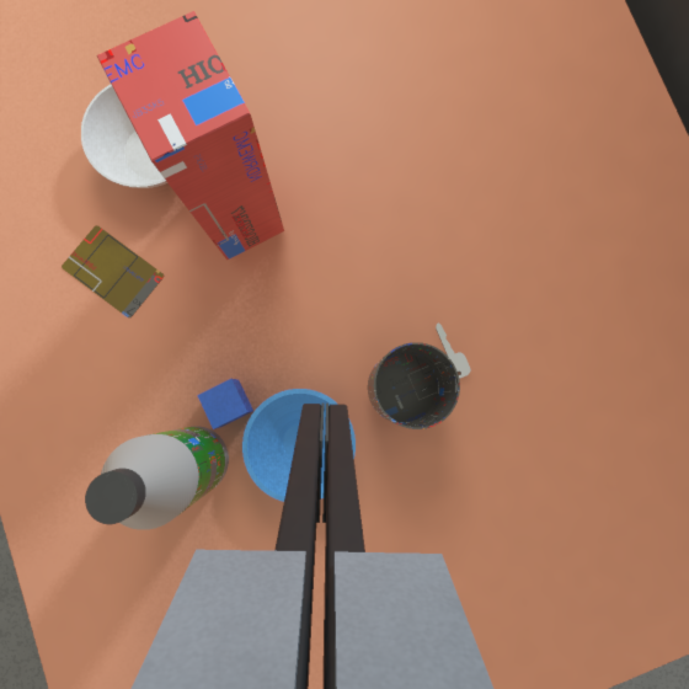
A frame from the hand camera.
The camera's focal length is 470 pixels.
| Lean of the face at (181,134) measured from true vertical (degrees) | 90 |
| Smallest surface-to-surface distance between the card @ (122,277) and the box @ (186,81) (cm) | 6 |
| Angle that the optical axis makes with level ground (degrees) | 83 |
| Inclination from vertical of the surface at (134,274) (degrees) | 90 |
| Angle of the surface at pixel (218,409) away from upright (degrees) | 90 |
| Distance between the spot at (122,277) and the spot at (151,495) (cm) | 24 |
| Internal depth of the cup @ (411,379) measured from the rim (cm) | 7 |
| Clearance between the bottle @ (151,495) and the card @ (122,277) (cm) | 12 |
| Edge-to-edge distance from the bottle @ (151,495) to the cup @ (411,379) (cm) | 14 |
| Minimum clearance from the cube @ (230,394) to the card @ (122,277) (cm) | 11 |
